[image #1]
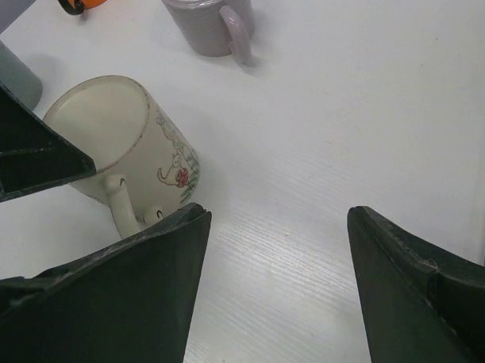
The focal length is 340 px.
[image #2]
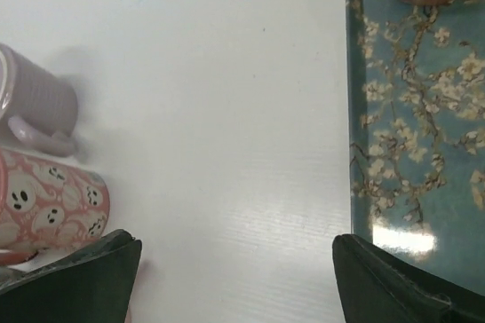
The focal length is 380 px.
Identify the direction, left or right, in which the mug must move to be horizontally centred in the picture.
right

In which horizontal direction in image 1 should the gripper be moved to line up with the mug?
left

